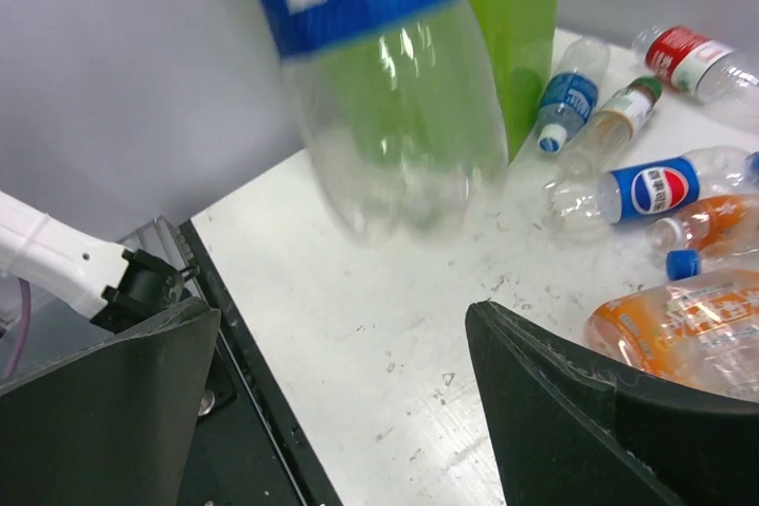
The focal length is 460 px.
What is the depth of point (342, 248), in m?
0.603
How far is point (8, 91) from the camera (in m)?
0.556
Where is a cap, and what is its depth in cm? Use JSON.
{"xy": [684, 259], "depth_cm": 41.2}
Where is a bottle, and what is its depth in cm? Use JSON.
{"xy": [568, 101], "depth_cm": 57.3}
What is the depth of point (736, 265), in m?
0.390
